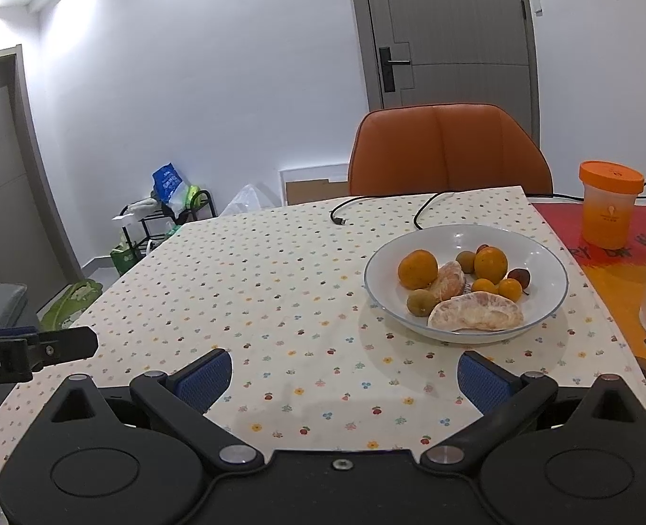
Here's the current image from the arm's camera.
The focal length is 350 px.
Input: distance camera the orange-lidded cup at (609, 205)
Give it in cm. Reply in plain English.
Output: From the viewpoint of this photo, the orange-lidded cup at (609, 205) is 34.7 centimeters away.
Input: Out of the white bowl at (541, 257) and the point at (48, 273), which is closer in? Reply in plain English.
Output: Between the point at (48, 273) and the white bowl at (541, 257), the nearer to the camera turns out to be the white bowl at (541, 257).
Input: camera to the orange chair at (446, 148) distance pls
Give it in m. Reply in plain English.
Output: The orange chair at (446, 148) appears at a camera distance of 0.749 meters.
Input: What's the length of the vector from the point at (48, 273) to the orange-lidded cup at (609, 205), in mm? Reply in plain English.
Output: The Euclidean distance from the point at (48, 273) to the orange-lidded cup at (609, 205) measures 3165 millimeters.
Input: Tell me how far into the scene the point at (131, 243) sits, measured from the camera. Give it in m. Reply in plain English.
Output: The camera sees the point at (131, 243) at a depth of 2.105 meters.
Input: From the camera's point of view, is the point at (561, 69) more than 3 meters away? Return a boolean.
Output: False
